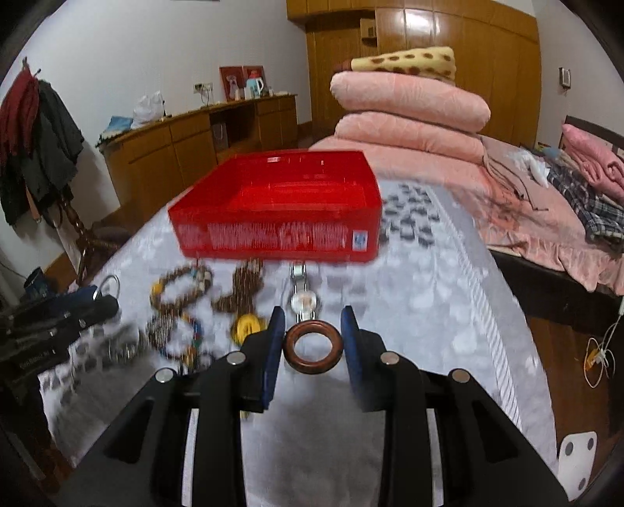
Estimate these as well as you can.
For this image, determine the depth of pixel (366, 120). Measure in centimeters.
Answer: Somewhere near 82.9 cm.
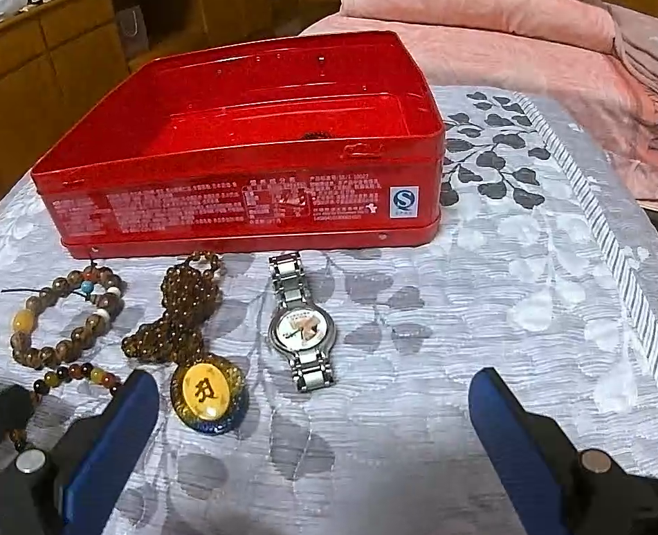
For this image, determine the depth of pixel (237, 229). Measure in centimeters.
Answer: Somewhere near 23.1 cm.
